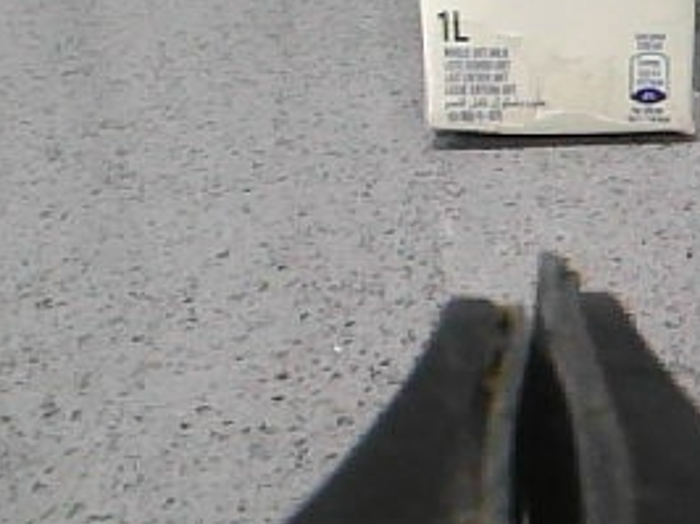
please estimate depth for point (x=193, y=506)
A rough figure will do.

10 inches

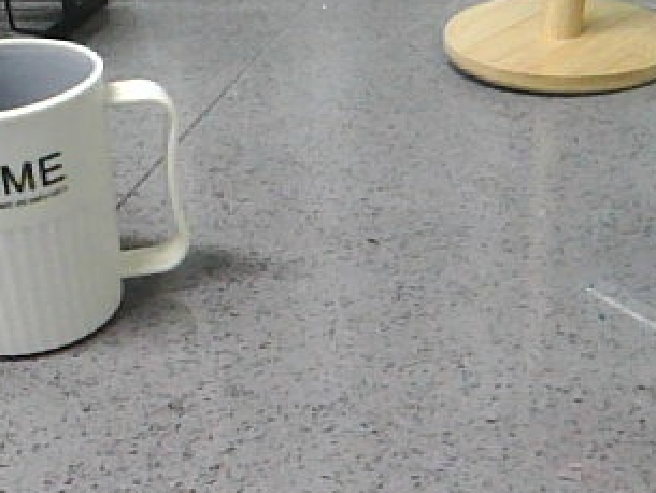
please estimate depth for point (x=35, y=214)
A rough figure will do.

14 inches

